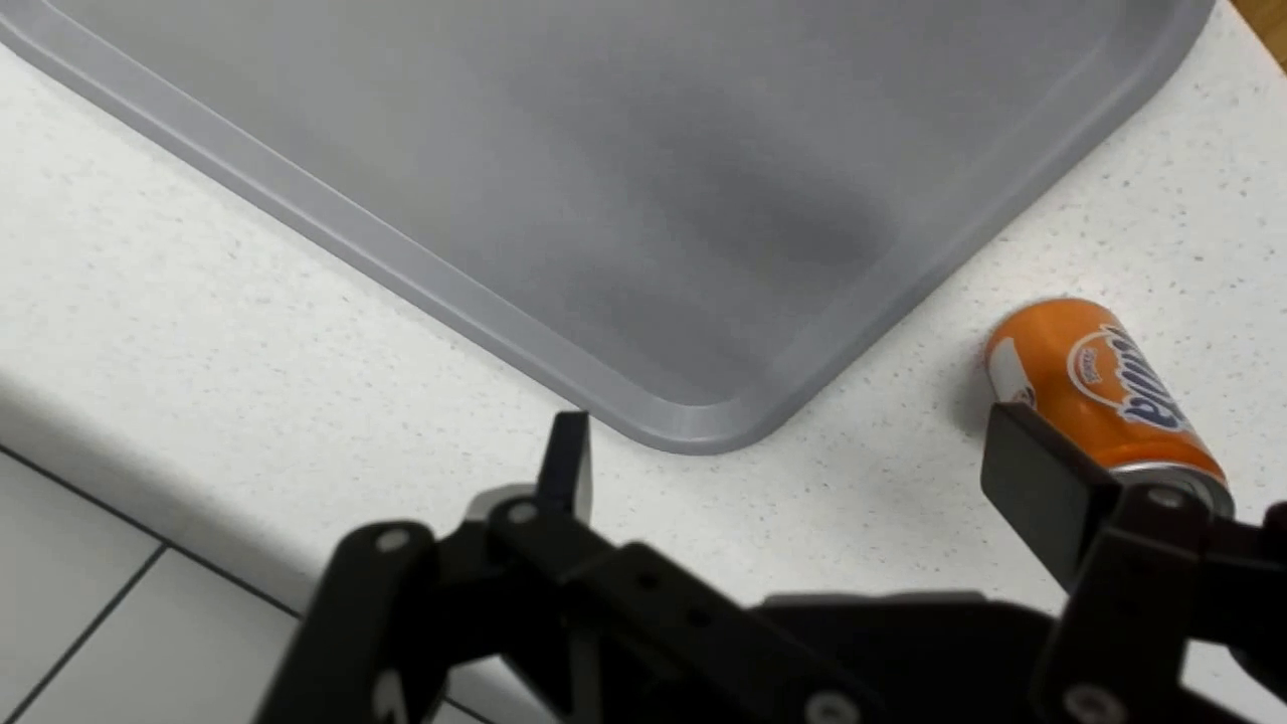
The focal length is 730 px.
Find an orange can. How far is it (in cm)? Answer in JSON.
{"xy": [1070, 368], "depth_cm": 27.3}
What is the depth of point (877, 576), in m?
0.428
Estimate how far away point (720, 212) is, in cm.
31.5
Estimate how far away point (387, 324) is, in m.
0.382
